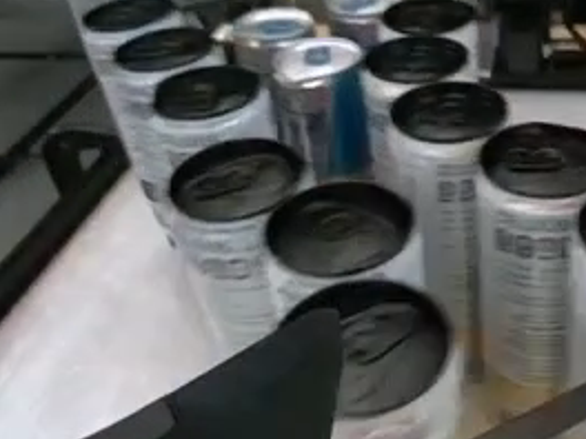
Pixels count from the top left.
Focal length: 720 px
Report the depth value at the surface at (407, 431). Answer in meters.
I'd estimate 0.193 meters.

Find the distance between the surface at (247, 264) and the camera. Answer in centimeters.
Close to 29.0 centimeters.

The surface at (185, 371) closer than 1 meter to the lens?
Yes.

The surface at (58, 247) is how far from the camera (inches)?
25.4 inches, roughly.

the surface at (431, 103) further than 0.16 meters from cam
Yes.

